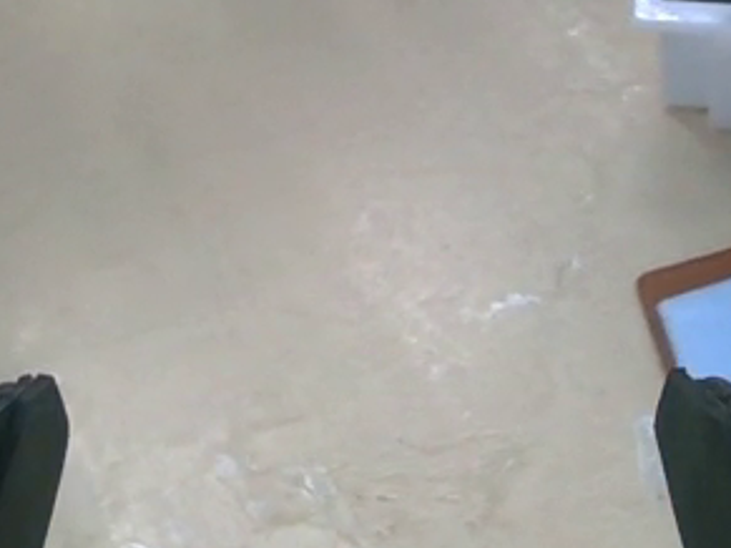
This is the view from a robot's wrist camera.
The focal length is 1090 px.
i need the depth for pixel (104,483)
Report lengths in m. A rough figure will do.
0.45 metres.

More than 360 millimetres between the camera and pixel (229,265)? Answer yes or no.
Yes.

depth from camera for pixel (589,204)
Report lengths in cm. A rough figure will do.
44 centimetres.

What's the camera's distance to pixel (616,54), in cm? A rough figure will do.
46 centimetres.

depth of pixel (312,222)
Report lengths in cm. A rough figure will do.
46 centimetres.

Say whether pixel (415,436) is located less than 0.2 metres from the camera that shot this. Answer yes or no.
No.

